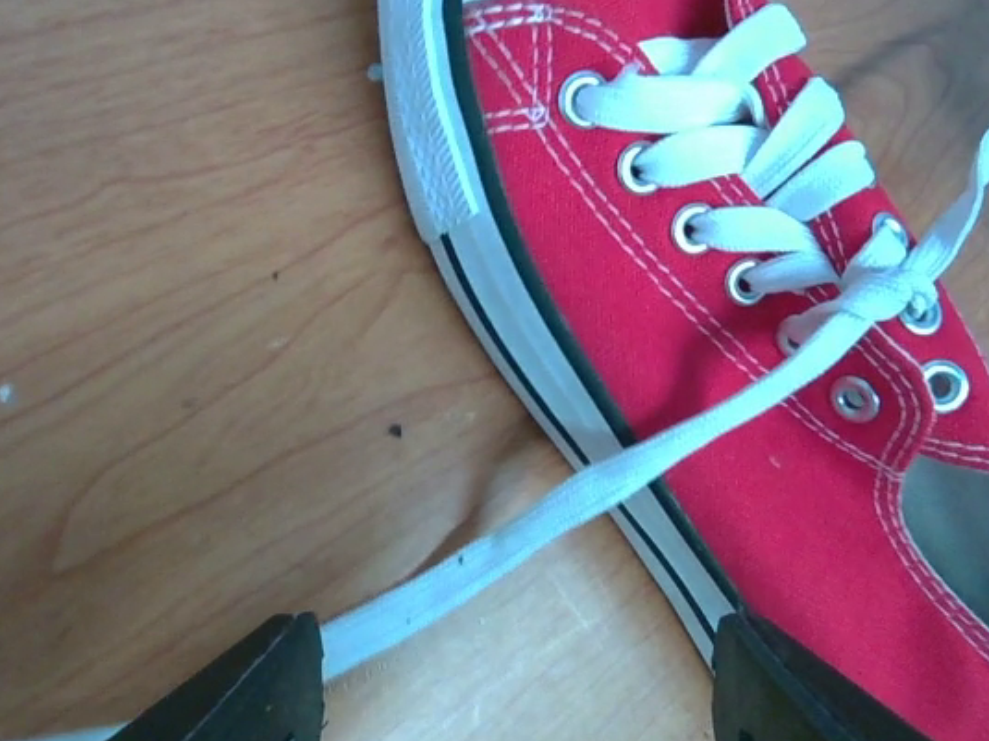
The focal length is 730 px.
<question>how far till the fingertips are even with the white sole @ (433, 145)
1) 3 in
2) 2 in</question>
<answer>1)</answer>
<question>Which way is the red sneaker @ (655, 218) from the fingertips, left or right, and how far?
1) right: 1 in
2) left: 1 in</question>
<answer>1)</answer>
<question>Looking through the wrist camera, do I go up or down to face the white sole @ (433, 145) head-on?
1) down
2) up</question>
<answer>2)</answer>
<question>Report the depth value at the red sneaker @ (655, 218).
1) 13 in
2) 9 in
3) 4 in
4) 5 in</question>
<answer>4)</answer>
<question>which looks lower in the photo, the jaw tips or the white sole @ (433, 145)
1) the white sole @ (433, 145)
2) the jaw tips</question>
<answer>2)</answer>
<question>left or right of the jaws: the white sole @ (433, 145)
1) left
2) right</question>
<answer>1)</answer>
